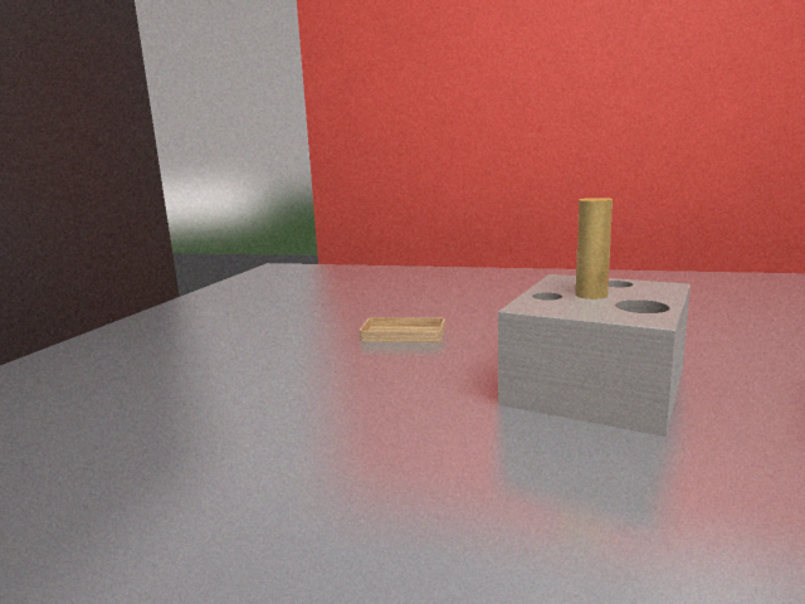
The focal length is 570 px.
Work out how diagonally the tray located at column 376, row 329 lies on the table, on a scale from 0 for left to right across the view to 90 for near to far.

about 10°

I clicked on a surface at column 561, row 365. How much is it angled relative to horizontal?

about 90°

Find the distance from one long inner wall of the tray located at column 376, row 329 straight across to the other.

about 39 mm

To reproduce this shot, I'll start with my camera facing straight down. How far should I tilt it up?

about 75°

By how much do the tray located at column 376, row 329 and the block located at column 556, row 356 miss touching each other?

about 90 mm

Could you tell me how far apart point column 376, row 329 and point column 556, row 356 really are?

about 226 mm

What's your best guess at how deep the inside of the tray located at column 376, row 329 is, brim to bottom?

about 8 mm

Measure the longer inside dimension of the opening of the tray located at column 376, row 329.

about 70 mm

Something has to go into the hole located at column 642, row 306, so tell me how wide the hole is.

about 32 mm

